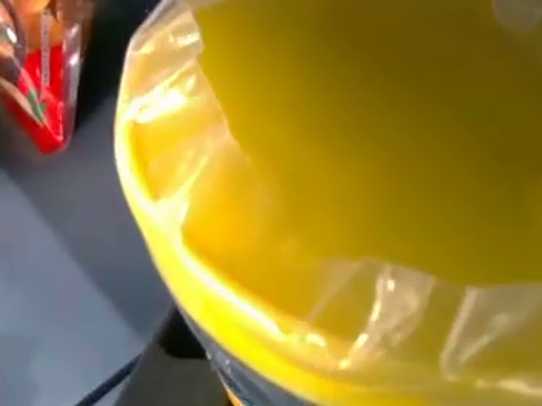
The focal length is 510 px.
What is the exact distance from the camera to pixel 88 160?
1.113 ft

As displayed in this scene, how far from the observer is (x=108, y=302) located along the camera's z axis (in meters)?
0.276

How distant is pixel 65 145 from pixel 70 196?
1.60 inches

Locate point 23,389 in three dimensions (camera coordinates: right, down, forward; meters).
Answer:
(-0.120, 0.092, 0.250)

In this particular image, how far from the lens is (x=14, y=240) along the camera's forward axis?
305 mm

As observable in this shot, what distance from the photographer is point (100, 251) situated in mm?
297

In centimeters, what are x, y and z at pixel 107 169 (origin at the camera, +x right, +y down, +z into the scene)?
(-10.5, -2.0, 33.3)

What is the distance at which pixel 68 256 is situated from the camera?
0.971 ft

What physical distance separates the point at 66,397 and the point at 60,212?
115 mm

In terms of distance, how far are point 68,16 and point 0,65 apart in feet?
0.165

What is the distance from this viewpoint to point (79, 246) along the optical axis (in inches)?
11.78

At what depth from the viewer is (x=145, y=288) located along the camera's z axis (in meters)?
0.279

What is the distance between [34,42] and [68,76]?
0.087 feet

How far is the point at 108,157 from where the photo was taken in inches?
13.36

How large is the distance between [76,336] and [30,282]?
0.047 metres

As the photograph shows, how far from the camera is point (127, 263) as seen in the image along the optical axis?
11.42 inches

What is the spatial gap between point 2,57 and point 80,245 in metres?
0.120

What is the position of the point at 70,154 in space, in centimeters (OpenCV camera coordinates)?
(-13.2, -3.1, 34.3)
